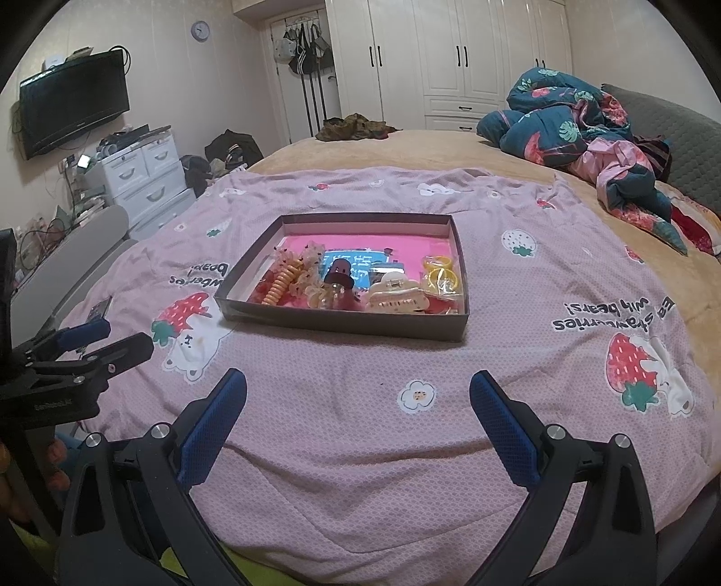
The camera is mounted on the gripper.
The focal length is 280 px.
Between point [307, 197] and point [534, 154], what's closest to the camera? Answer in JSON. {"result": "point [307, 197]"}
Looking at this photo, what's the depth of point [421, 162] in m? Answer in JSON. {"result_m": 0.833}
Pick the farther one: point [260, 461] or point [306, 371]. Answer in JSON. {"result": "point [306, 371]"}
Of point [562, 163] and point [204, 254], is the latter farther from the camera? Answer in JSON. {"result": false}
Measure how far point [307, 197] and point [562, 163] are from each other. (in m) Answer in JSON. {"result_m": 0.990}
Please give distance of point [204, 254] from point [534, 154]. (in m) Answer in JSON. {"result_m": 1.209}
